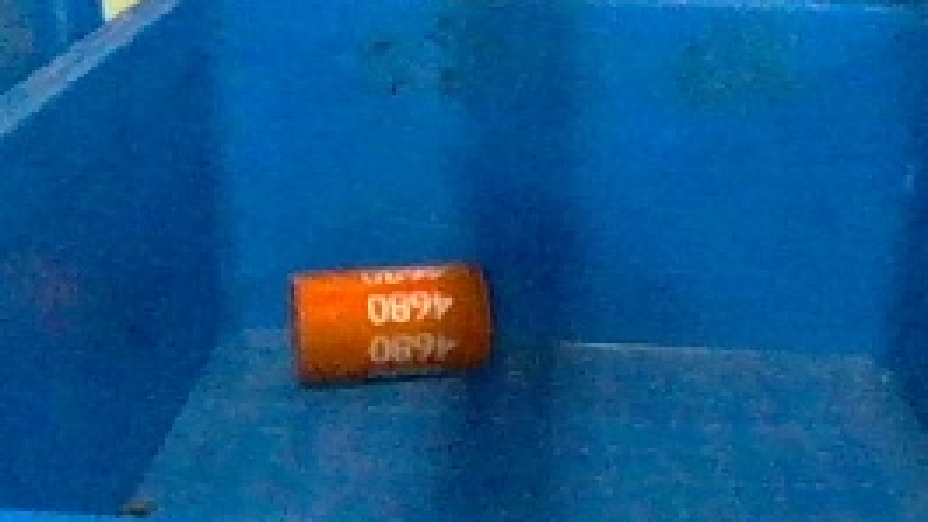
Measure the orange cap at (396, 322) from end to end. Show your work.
Actual span ≈ 8.1 cm
Edge pixels: (291, 331), (487, 315)
Span in the image = √((487 − 291)² + (331 − 315)²) = 197 px
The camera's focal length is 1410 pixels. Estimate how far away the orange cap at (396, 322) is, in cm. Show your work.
Depth = focal length × actual span / span in the image = 1410 × 8.1 / 197 = 58.0 cm
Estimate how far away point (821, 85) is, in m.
0.583
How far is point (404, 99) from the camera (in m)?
0.588
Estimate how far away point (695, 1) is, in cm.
57.4
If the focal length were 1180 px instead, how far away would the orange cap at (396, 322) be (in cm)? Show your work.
Depth = focal length × actual span / span in the image = 1180 × 8.1 / 197 = 48.5 cm
